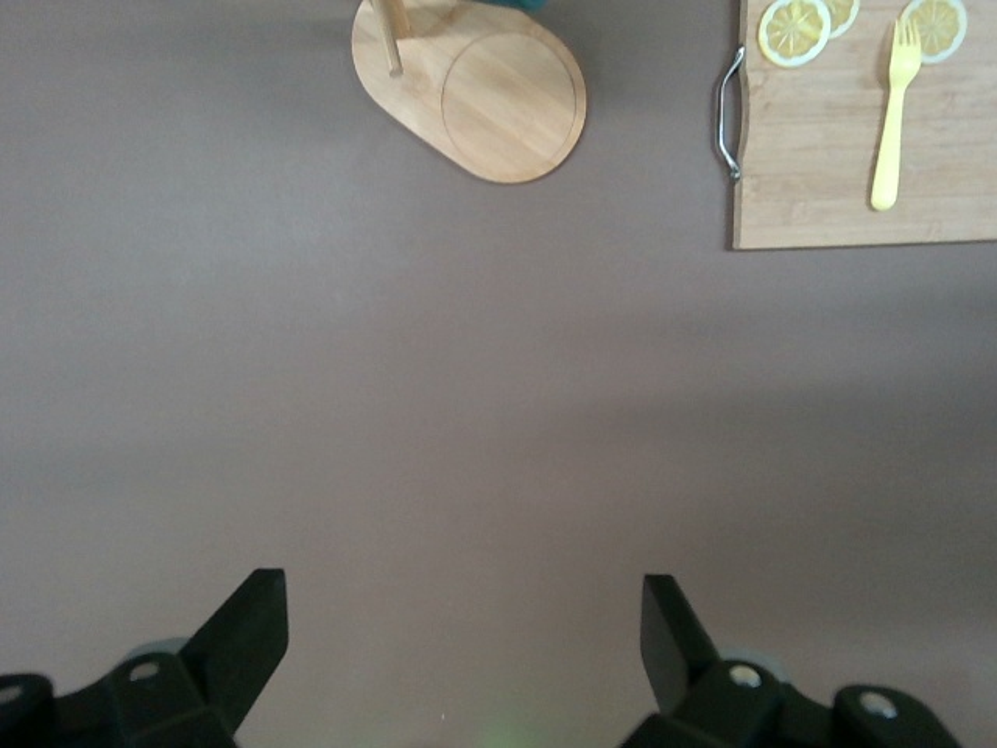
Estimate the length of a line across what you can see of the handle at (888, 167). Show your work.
Actual size ≈ 10.4 cm
Opposite edges: (881, 211), (901, 89)
Apparent size = √((901 - 881)² + (211 - 89)²) = 124 px
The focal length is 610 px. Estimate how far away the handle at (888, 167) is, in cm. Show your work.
Depth = focal length · actual size / apparent size = 610 · 10.4 / 124 = 51.2 cm
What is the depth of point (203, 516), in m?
0.60
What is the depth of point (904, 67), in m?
0.52
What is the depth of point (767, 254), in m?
0.57
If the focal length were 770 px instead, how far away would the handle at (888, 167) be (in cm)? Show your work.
Depth = focal length · actual size / apparent size = 770 · 10.4 / 124 = 64.6 cm
